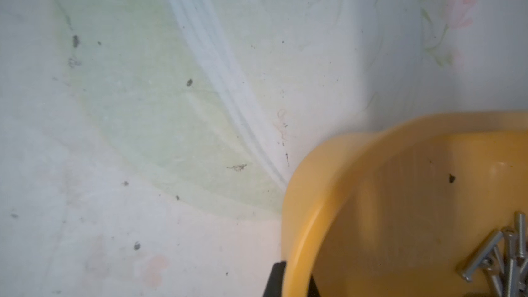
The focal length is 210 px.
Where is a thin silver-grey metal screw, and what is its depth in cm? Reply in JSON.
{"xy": [494, 238], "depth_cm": 14.8}
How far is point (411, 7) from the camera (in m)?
0.138
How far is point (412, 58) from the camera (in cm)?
14.1
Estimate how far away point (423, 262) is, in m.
0.143
